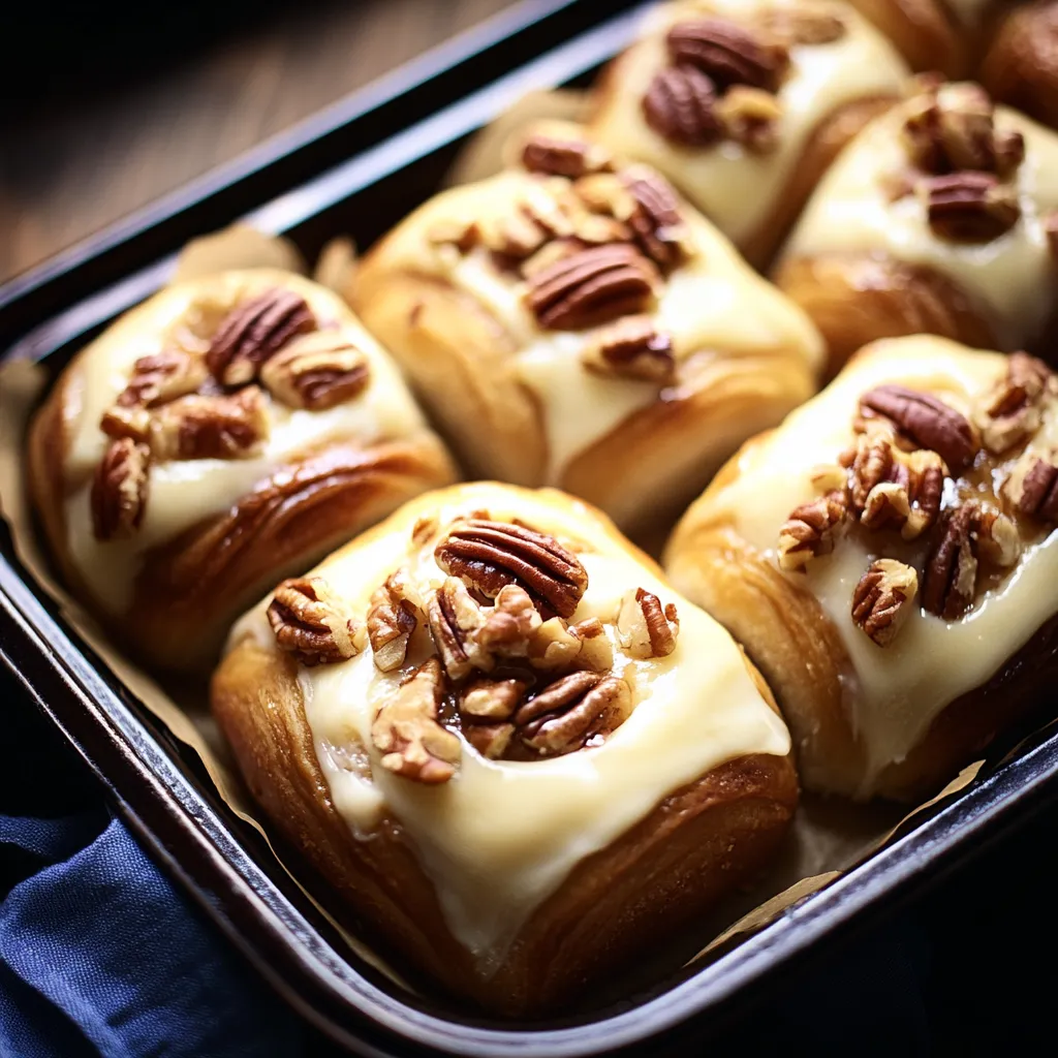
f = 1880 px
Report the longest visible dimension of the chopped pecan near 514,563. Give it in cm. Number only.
2.5

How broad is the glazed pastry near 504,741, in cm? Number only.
8.8

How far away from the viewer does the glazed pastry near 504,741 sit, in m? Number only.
0.288

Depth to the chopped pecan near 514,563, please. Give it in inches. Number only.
11.8

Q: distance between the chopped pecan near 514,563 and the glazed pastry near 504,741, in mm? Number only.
30

